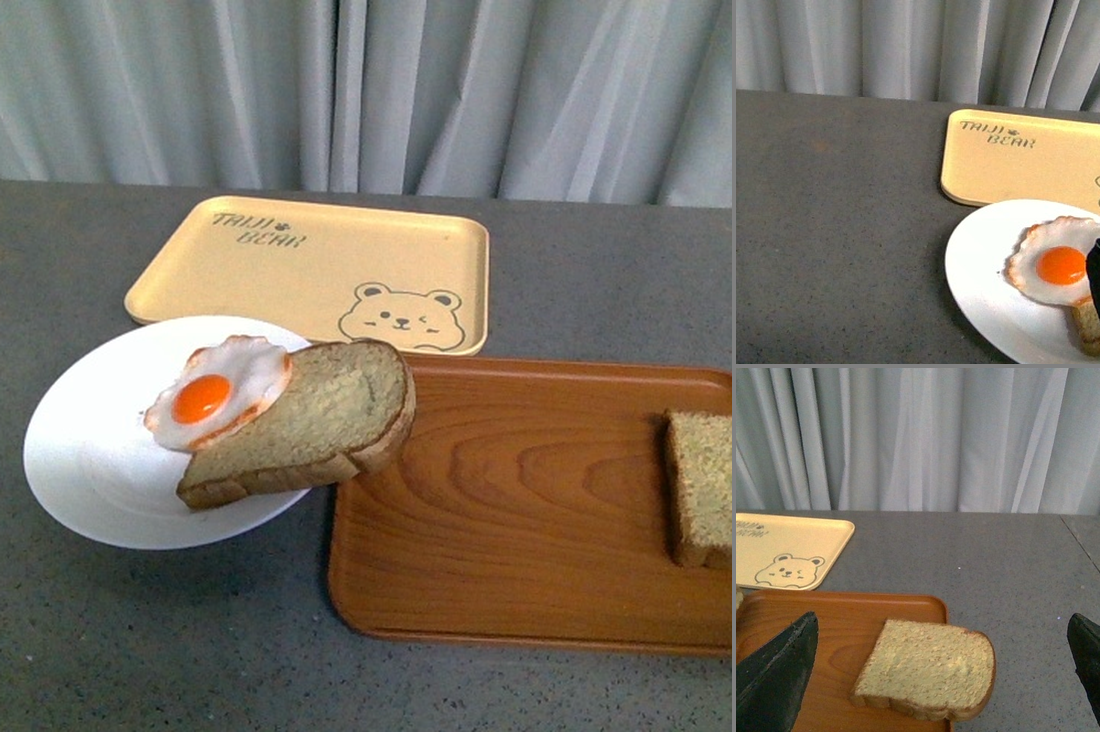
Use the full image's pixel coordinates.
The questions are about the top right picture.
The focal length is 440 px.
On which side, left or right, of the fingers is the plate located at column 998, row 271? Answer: Right, as far as I can tell.
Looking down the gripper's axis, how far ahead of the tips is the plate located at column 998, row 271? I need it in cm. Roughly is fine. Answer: Still 22 centimetres.
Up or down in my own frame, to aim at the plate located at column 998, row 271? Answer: Shift down, then it points at the plate located at column 998, row 271.
